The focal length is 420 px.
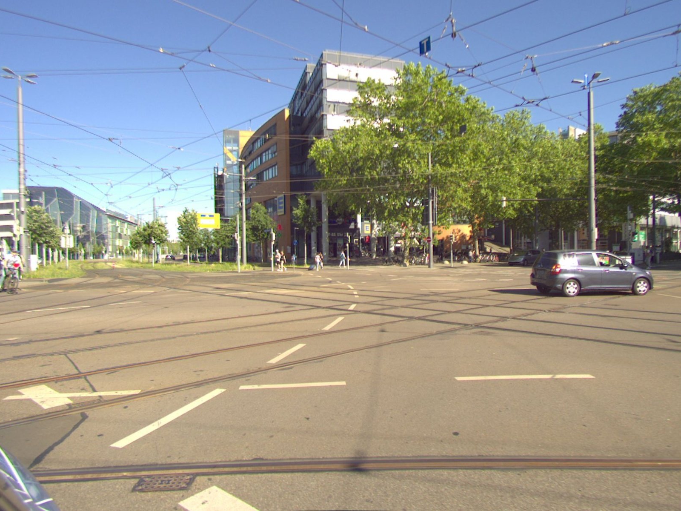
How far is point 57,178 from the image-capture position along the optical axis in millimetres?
32194

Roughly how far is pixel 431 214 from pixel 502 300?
27.8 m

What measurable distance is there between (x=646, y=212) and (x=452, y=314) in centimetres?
3831

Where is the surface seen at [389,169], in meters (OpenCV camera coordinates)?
(4.83, -8.19, 41.42)

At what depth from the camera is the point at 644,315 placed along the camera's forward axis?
10.3m

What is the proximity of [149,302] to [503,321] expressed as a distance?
10.9 meters

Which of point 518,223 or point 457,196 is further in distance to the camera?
point 518,223

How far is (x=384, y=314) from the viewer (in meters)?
10.9

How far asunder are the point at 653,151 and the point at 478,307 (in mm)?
36475

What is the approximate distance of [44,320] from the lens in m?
10.3

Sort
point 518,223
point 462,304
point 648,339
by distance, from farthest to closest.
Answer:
1. point 518,223
2. point 462,304
3. point 648,339

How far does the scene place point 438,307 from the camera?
12.2m

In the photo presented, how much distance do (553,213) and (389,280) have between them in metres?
50.1

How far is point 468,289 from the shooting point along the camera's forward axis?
18.1 metres

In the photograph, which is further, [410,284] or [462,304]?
[410,284]

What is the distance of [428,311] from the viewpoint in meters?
11.5

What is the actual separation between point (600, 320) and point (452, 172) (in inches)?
1446

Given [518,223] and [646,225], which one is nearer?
[646,225]

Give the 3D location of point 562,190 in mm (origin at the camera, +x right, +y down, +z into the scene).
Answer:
(30748, -8666, 58318)

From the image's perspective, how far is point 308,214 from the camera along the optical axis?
46466mm

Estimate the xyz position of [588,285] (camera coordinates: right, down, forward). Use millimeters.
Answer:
(7976, 921, 13539)

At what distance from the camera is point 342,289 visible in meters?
18.5

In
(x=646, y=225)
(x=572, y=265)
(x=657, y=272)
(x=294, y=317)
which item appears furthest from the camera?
(x=646, y=225)
